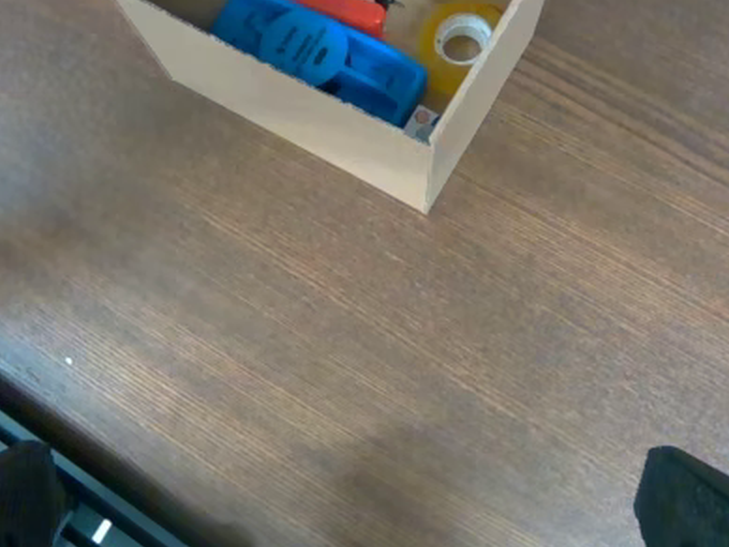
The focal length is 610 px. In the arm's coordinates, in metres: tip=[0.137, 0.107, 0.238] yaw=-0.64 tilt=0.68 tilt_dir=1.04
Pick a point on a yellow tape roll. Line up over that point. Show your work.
Yellow tape roll: at (458, 27)
Spot straight below the gripper: (392, 420)
Error right in the picture ≈ 0.044 m
Error up in the picture ≈ 0.235 m
Picture right, in the arm's axes = (cos(yaw), sin(yaw)) = (cos(-0.64), sin(-0.64)) = (0.802, -0.597)
Picture up, in the arm's axes = (-sin(yaw), cos(yaw)) = (0.597, 0.802)
Move = error right × picture right + error up × picture up = 0.044 × (0.802, -0.597) + 0.235 × (0.597, 0.802) = (0.176, 0.162) m
Target = tip + move = (0.137, 0.107) + (0.176, 0.162) = (0.313, 0.269) m
Distance to move = √(0.176² + 0.162²) = 0.239 m
Lined up already (within 0.02 m)? 0.239 ≥ 0.02, so no
